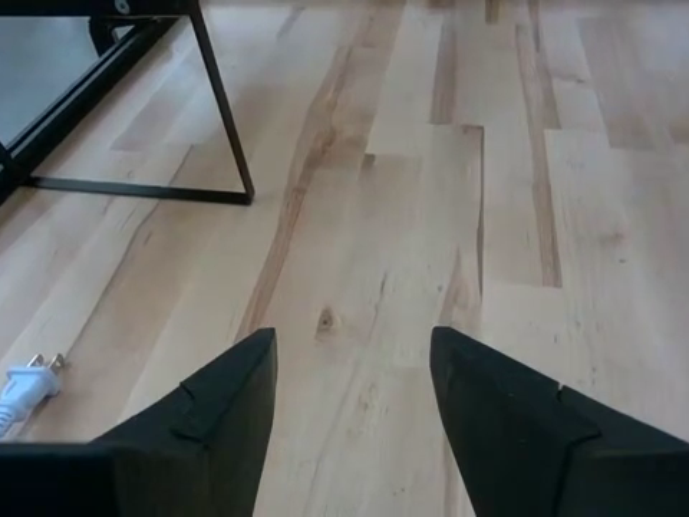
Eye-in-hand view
depth from camera for the spot at pixel (x=99, y=52)
Answer in metres. Roughly is fine. Use a full sentence.
From the lens, the spot at pixel (x=99, y=52) is about 0.50 m away.

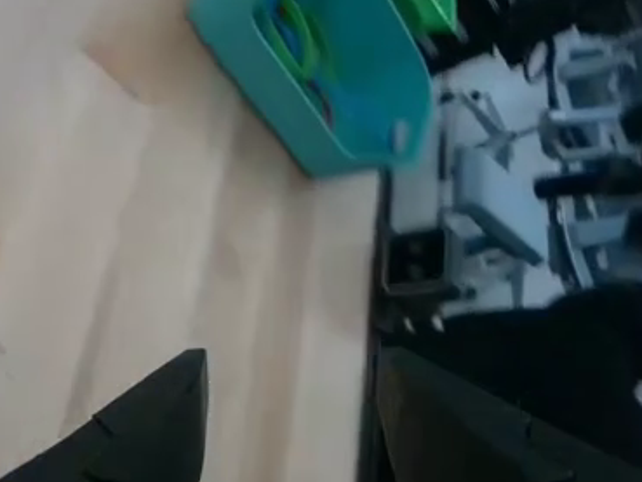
depth from camera for the spot at pixel (x=441, y=328)
Answer in metres. Roughly is fine. Use a full sentence.
From the lens, the spot at pixel (x=441, y=328) is about 0.37 m away.

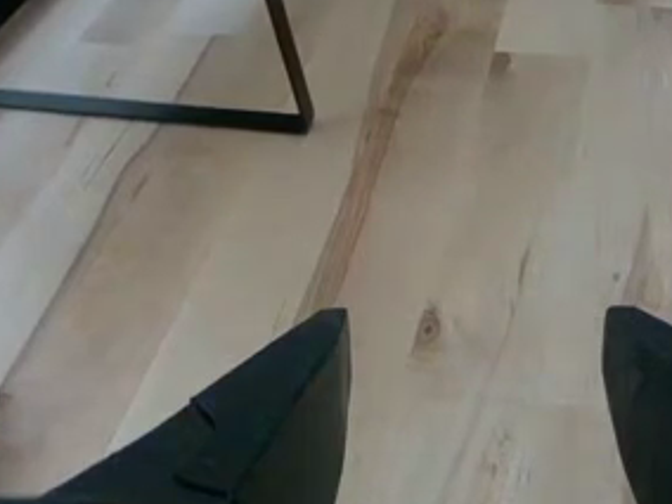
depth from camera for the spot at pixel (x=595, y=252)
Answer in metres. Roughly is fine. Use a full sentence.
From the lens, the spot at pixel (x=595, y=252) is about 0.27 m away.

